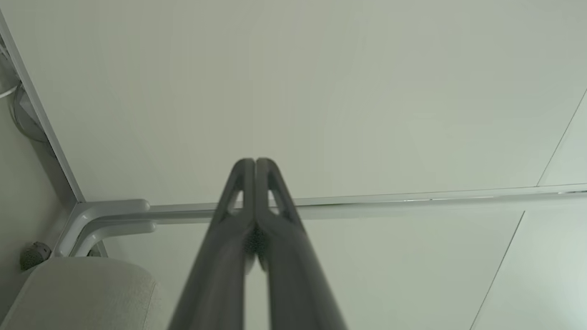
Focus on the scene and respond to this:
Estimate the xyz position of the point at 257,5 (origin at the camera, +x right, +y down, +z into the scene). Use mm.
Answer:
(-62, -285, 602)

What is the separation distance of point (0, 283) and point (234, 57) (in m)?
0.643

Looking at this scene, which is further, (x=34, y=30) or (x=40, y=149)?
(x=40, y=149)

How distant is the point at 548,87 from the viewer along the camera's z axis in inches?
29.66

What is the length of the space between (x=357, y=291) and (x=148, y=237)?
2.110 feet

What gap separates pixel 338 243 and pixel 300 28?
591 millimetres

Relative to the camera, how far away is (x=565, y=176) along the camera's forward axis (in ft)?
2.978

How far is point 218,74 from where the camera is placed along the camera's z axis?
0.670 metres

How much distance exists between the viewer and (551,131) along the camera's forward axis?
2.690 feet

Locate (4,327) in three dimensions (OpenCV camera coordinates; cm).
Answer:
(-46.9, 26.7, 52.9)

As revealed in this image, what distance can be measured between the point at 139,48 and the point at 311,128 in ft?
1.262

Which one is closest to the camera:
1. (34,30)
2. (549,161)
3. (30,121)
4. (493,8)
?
(34,30)

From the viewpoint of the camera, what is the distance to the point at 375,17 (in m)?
0.634

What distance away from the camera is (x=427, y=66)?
700mm

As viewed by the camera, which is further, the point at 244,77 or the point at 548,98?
the point at 548,98

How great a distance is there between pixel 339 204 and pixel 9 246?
73.9cm

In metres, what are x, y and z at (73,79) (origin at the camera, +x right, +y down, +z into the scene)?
(-0.436, -0.169, 0.646)

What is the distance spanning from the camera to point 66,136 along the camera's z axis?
0.717 m

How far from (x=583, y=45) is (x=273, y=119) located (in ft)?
2.083

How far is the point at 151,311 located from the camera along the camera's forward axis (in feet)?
1.971

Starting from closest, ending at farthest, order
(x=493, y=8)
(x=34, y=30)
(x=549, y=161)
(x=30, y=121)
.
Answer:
1. (x=34, y=30)
2. (x=493, y=8)
3. (x=30, y=121)
4. (x=549, y=161)

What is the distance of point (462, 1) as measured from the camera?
0.632 meters
